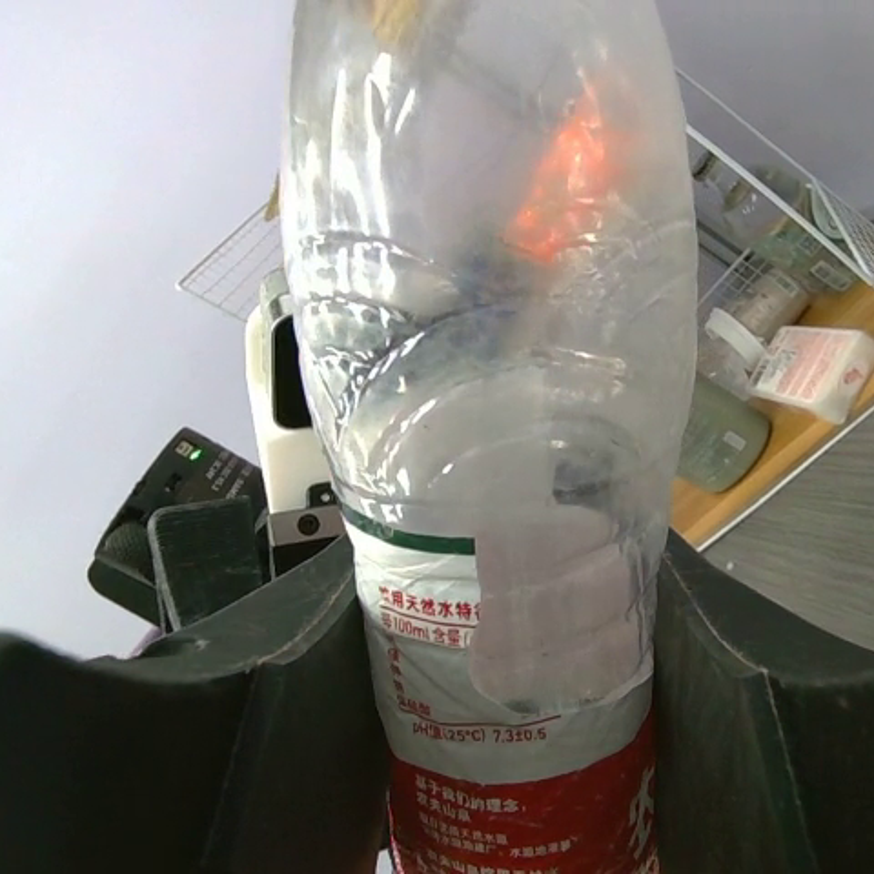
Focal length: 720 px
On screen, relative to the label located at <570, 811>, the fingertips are higher.
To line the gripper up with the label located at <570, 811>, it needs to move 0.8 cm right.
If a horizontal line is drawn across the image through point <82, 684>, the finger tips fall above it.
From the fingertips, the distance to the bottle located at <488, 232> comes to 7.6 cm.
